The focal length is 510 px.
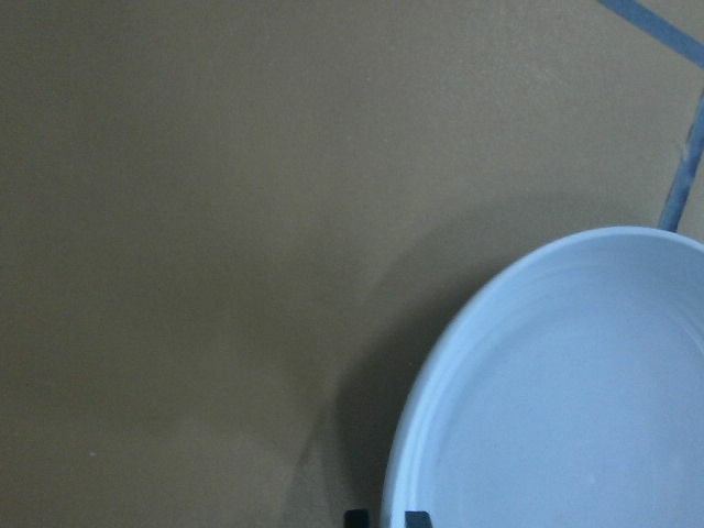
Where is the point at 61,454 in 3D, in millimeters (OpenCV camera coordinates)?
(-95, 61, 166)

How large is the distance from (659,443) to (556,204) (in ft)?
0.38

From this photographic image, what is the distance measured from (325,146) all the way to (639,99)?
0.464ft

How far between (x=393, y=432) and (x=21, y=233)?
14.5 centimetres

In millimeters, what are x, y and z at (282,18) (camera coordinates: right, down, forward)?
(-25, -89, 182)

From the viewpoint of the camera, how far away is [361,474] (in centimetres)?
19.1

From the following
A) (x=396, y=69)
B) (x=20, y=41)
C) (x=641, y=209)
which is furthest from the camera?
(x=641, y=209)

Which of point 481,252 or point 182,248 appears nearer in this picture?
point 182,248

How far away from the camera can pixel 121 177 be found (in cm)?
17.0

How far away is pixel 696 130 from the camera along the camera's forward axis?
0.751 ft

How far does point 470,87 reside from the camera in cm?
20.1

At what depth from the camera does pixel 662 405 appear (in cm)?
22.1

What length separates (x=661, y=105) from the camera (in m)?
0.22

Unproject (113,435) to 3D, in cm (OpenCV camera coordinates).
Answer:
(-7.9, 5.6, 17.0)

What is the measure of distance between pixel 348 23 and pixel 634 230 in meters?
0.13

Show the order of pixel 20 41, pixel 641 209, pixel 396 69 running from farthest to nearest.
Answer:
pixel 641 209, pixel 396 69, pixel 20 41

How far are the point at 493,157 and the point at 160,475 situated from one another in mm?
170

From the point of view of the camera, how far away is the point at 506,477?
7.85 inches

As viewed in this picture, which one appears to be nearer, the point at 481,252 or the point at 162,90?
the point at 162,90

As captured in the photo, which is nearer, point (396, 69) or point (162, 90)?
point (162, 90)

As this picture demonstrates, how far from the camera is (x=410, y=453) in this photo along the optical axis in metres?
0.18

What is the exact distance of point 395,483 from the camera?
0.570ft

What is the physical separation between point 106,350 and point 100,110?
0.259 ft
